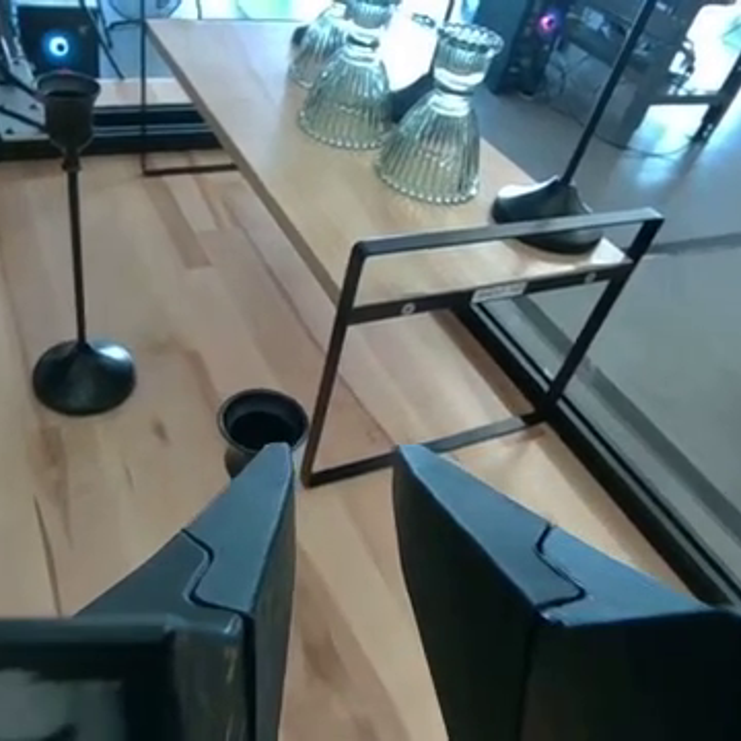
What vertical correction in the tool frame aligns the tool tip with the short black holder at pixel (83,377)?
down by 4.3 inches
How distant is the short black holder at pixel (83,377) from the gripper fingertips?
14.6 inches
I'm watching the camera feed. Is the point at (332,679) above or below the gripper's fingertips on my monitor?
below
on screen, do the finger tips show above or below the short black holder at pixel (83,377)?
below
